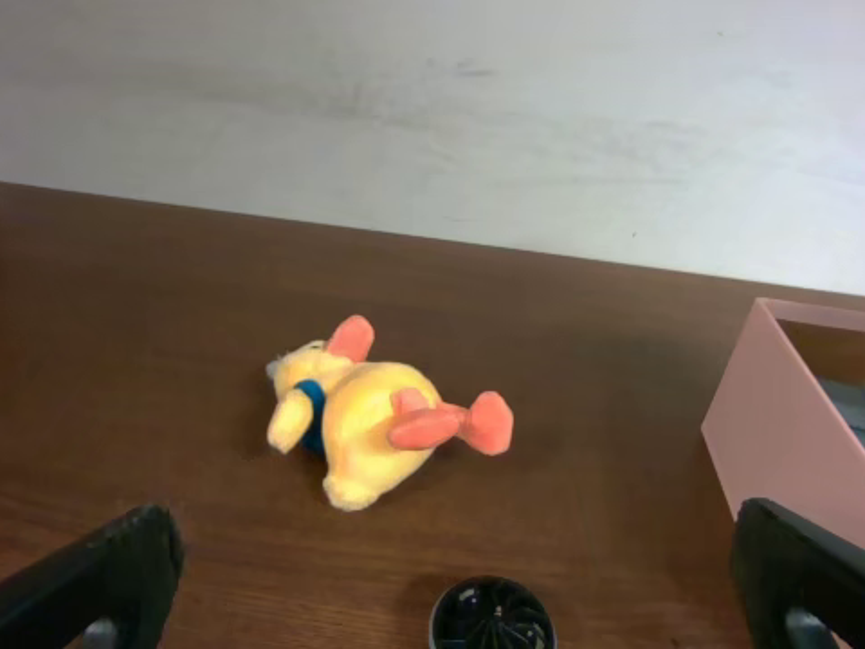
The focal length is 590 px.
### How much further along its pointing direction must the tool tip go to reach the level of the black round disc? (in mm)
94 millimeters

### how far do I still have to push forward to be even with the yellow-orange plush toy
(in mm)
177 millimeters

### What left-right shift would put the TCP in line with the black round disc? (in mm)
Right by 14 millimeters

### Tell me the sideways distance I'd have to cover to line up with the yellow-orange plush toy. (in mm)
Left by 46 millimeters

